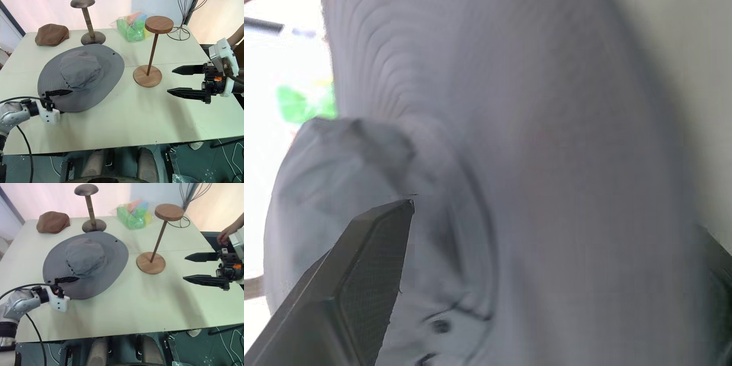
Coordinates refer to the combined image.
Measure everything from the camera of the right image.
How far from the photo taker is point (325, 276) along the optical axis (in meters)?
0.07

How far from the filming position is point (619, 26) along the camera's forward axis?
94 mm

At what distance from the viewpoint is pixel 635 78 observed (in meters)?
0.10

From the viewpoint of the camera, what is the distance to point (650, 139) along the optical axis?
9.8 cm

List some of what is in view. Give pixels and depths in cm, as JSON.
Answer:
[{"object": "crown", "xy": [344, 168], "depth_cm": 12.1}]

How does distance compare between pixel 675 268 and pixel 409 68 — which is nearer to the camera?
pixel 675 268

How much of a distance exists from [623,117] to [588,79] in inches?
0.73

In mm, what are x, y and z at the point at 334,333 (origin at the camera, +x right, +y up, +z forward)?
(-31, -30, 60)

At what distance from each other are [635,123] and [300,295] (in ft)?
0.35

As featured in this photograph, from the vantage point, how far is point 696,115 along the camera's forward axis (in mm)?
87

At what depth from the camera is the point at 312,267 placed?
69mm

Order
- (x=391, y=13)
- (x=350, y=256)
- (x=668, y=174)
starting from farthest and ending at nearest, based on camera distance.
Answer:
(x=391, y=13), (x=668, y=174), (x=350, y=256)

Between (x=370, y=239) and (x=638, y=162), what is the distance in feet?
0.29

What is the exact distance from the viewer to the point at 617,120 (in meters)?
0.10

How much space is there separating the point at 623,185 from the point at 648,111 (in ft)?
0.09

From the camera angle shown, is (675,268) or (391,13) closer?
(675,268)

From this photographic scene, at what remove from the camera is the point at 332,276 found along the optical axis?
63mm

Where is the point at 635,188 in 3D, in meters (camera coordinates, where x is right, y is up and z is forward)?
(0.050, -0.002, 0.101)
